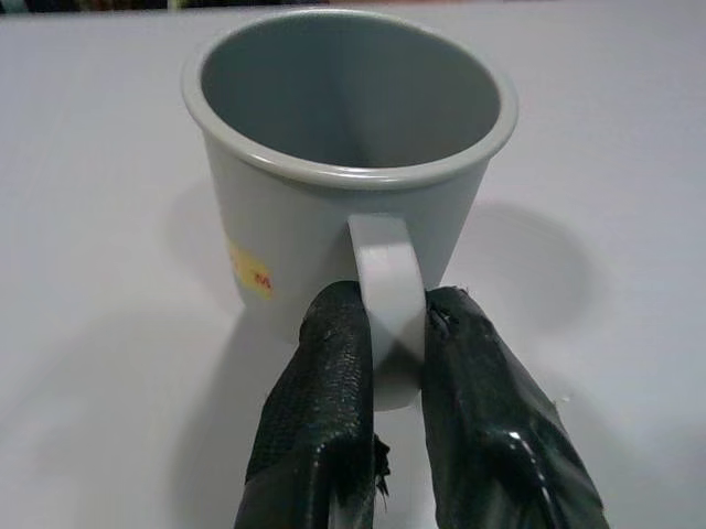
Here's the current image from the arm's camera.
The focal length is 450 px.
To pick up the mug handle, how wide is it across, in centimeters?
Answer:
1.0 cm
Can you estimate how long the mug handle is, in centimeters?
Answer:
3.8 cm
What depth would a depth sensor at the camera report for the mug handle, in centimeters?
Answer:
8.2 cm
